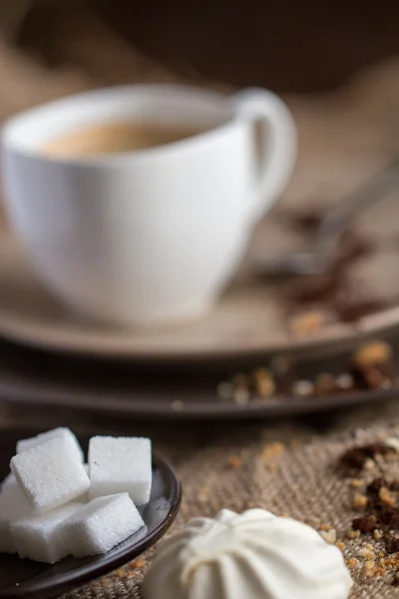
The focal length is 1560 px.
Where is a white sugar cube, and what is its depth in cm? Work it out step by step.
Pixel: (51, 473)
Endpoints: (10, 464), (89, 480)
Apparent span = √((89 − 10)² + (480 − 464)²) = 81 px
True span ≈ 1.8 cm
Distance = focal length × true span ÷ apparent span = 1560 × 1.8 ÷ 81 = 34.7 cm
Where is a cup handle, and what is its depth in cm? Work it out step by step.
Pixel: (269, 144)
Endpoints: (264, 90), (271, 205)
Apparent span = √((271 − 264)² + (205 − 90)²) = 115 px
True span ≈ 3.8 cm
Distance = focal length × true span ÷ apparent span = 1560 × 3.8 ÷ 115 = 51.5 cm
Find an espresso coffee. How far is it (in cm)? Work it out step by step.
Pixel: (113, 138)
Endpoints: (43, 146), (199, 132)
Apparent span = √((199 − 43)² + (146 − 132)²) = 157 px
True span ≈ 5.0 cm
Distance = focal length × true span ÷ apparent span = 1560 × 5.0 ÷ 157 = 49.7 cm
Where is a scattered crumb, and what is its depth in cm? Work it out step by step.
Pixel: (372, 353)
Endpoints: (352, 359), (391, 348)
Apparent span = √((391 − 352)² + (359 − 348)²) = 41 px
True span ≈ 1.2 cm
Distance = focal length × true span ÷ apparent span = 1560 × 1.2 ÷ 41 = 45.7 cm
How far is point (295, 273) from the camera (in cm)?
51.4
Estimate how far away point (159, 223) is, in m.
0.474
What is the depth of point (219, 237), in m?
0.488
